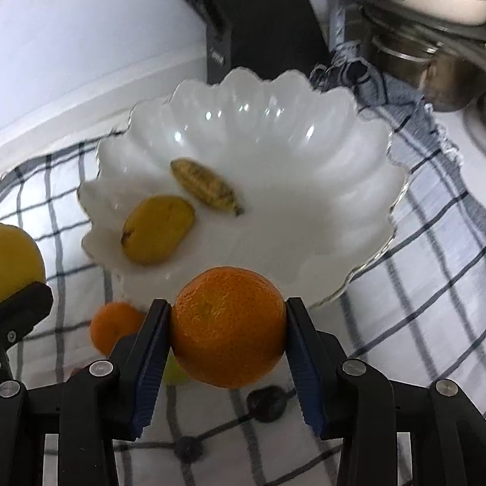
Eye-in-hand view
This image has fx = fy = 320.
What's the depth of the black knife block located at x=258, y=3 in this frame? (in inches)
11.8 inches

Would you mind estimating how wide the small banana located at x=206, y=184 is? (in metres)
0.031 metres

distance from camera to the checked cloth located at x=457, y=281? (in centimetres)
23.4 centimetres

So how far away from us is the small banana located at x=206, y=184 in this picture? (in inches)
11.7 inches

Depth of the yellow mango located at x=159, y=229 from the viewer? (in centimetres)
26.6 centimetres

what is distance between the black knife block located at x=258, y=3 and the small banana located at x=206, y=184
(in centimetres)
21.5 centimetres

